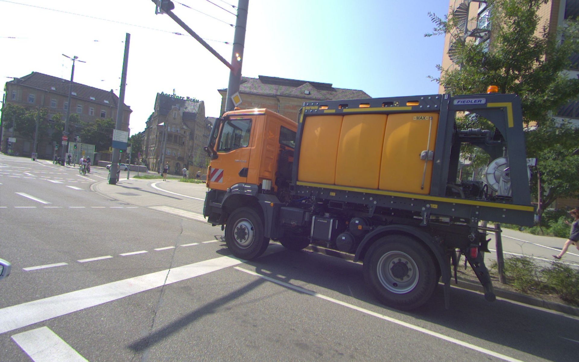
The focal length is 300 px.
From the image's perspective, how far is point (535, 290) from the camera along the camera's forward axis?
6.06 m

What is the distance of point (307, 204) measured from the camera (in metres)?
7.07

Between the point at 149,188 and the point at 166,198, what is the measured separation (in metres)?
5.13

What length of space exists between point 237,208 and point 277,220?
130cm

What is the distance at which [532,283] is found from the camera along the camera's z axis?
20.3ft

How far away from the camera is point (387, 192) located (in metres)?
4.50

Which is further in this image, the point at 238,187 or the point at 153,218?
the point at 153,218

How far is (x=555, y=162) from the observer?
63.4 feet

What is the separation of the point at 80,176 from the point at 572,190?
120ft

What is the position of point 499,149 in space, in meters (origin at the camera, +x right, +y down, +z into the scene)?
(3.93, -0.72, 5.62)

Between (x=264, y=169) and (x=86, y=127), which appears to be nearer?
(x=264, y=169)

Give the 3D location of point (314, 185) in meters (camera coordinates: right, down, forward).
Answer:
(0.41, -0.06, 5.17)

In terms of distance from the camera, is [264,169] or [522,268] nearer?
[264,169]

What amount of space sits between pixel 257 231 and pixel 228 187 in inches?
46.3

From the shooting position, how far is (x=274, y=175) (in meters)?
6.24

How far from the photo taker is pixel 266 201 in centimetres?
569

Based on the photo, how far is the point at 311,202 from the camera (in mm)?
7276

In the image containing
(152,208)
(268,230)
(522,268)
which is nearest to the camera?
(268,230)

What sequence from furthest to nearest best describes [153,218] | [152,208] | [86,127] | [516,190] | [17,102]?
[86,127]
[17,102]
[152,208]
[153,218]
[516,190]

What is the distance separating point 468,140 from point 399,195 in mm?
2610

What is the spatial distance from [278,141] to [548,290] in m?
6.30

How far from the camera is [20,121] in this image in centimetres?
5966

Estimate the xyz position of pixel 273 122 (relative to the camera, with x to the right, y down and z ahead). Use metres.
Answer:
(-0.36, -1.32, 6.11)
